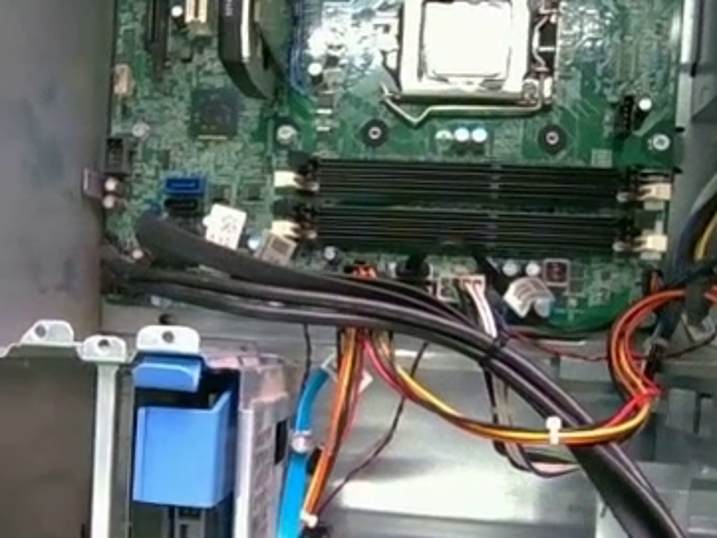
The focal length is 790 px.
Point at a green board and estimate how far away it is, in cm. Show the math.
Pixel: (185, 120)
Endpoints: (116, 71), (678, 71)
Size in the image = 678 - 116 = 562 px
Real size ≈ 24.2 cm
Depth = focal length * real size / size in the image = 790 * 24.2 / 562 = 34.0 cm
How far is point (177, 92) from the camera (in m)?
0.352
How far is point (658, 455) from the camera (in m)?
0.325
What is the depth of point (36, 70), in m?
0.295
